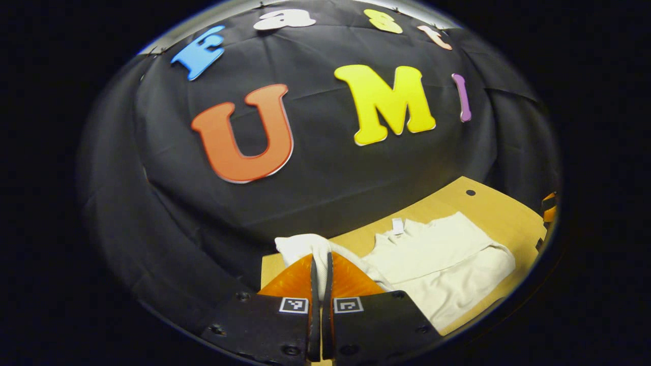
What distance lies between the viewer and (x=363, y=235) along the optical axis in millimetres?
547

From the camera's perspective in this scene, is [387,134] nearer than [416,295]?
No

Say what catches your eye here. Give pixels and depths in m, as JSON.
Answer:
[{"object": "garment", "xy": [442, 259], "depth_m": 0.318}]

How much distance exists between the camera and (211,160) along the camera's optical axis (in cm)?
40.0

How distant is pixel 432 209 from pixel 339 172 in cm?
44.9

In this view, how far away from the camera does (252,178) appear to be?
44.6 cm

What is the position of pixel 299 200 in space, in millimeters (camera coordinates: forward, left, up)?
(498, 80, -49)

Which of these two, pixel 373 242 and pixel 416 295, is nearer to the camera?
pixel 416 295

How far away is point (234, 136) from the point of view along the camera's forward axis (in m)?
0.40

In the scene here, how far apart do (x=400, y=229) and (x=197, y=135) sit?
77.2cm

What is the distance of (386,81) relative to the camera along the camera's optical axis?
376 millimetres

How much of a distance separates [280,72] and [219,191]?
0.45 metres

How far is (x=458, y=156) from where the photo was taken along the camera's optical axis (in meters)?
0.57

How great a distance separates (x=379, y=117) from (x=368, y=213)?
1.234 ft

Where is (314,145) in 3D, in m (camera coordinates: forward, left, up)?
(0.444, 0.031, 0.131)

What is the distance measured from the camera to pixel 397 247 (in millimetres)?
436

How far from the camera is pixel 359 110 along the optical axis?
408 millimetres

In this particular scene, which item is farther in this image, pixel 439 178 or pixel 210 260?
pixel 439 178
